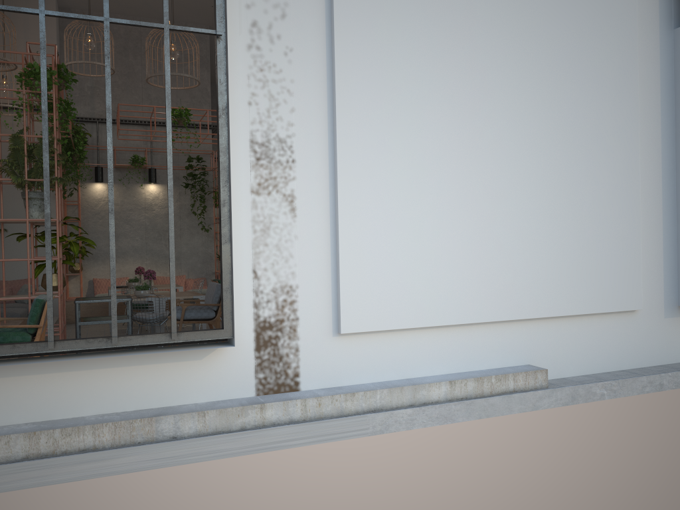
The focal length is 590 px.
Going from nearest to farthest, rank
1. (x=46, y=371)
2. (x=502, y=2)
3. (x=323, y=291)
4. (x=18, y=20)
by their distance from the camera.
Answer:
1. (x=46, y=371)
2. (x=323, y=291)
3. (x=502, y=2)
4. (x=18, y=20)

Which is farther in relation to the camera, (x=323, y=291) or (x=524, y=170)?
(x=524, y=170)

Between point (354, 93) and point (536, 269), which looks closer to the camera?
point (354, 93)

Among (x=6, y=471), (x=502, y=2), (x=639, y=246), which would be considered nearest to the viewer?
(x=6, y=471)

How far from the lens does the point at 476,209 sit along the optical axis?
243 inches

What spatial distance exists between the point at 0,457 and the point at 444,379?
12.7ft

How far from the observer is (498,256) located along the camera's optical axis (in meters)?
6.28

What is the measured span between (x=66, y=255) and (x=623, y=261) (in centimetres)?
689

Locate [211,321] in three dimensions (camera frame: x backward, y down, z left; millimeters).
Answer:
(-7230, 819, 1577)

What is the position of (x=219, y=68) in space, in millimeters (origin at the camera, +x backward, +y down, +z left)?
(-4978, -1575, 1019)

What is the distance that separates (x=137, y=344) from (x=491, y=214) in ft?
12.3

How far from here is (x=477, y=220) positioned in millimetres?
6176

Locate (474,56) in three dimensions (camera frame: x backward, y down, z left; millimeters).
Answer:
(-6162, -2074, -1407)

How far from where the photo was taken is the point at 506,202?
6.31 meters

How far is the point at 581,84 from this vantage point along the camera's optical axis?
6702 mm

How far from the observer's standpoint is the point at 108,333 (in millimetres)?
11285

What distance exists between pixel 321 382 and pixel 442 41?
143 inches

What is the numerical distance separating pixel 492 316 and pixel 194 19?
38.8 feet

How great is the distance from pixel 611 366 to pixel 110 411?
5535 millimetres

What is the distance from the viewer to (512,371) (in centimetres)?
617

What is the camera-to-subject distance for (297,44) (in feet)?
18.1

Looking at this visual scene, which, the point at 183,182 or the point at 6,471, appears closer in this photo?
the point at 6,471

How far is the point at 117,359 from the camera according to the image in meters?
4.92
